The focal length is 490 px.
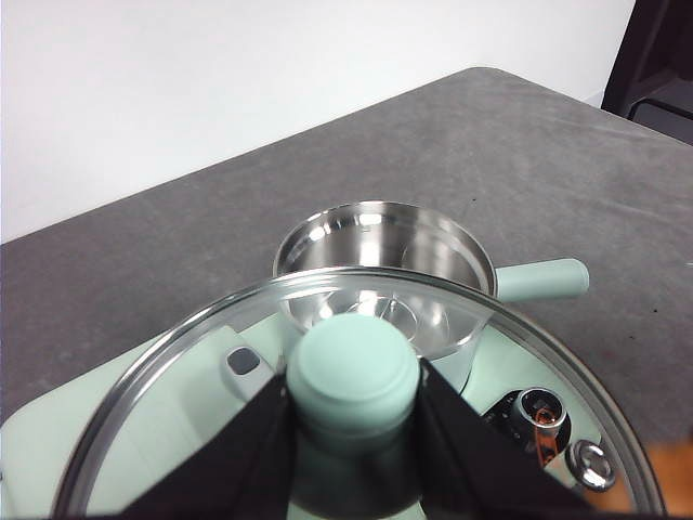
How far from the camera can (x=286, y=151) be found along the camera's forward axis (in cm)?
72.4

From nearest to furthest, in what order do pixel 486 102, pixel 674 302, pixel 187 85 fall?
pixel 674 302 → pixel 187 85 → pixel 486 102

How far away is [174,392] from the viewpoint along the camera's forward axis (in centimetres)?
15.5

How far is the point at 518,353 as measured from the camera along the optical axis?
16.5cm

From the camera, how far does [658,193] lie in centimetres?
66.0

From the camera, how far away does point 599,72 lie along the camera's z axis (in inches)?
52.29

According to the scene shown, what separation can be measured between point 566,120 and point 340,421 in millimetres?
829

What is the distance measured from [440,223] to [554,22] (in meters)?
0.912

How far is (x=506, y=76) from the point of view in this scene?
92.9 centimetres

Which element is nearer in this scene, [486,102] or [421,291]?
[421,291]

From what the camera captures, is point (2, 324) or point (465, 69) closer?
point (2, 324)

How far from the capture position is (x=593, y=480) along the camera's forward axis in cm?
13.6

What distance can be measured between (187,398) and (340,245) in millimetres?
236

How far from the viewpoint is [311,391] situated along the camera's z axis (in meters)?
0.101

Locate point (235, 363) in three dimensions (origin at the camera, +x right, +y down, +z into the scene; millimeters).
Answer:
(-40, 35, 167)

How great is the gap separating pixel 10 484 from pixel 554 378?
31.2 centimetres

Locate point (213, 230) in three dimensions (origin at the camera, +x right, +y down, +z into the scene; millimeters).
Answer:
(-168, -36, 588)
